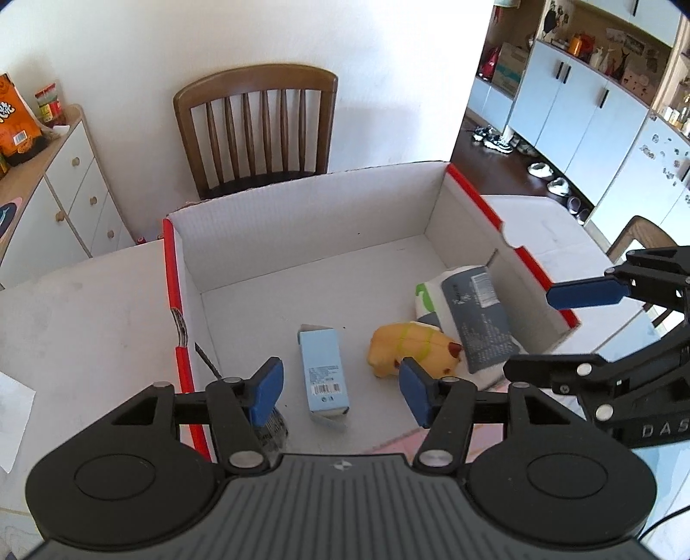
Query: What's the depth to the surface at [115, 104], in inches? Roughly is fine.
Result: The distance from the camera to the surface at [115, 104] is 24 inches.
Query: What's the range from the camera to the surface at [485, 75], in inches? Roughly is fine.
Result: The range from the camera to the surface at [485, 75] is 82 inches.
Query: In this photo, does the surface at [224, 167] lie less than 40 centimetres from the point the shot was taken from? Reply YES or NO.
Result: NO
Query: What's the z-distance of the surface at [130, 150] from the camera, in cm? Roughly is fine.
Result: From where the picture was taken, the surface at [130, 150] is about 75 centimetres away.
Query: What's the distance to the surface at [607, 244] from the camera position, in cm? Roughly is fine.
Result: The depth of the surface at [607, 244] is 155 centimetres.
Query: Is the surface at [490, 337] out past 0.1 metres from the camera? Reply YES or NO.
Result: YES
